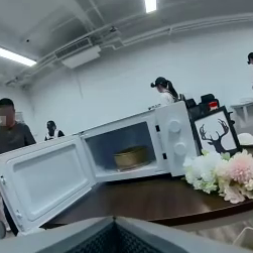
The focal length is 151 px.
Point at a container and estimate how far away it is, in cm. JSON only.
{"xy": [129, 157], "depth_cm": 65.7}
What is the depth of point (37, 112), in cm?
466.3
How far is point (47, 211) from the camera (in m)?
0.443
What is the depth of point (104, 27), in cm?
274.1
